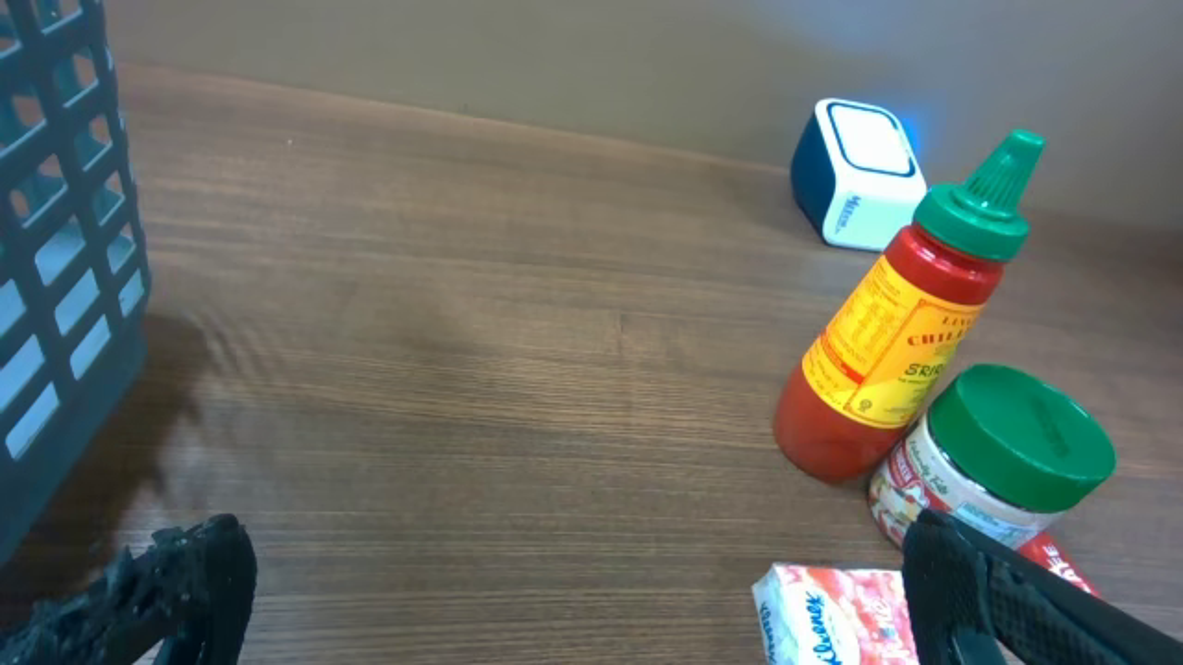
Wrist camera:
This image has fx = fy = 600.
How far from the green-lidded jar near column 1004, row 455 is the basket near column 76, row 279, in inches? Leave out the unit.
14.2

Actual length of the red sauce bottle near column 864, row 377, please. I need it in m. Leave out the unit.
0.181

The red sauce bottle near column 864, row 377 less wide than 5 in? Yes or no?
Yes

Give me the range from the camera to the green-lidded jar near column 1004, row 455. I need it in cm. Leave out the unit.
24.0

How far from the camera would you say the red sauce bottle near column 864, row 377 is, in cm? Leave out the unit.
27.4

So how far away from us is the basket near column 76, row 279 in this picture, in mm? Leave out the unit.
215

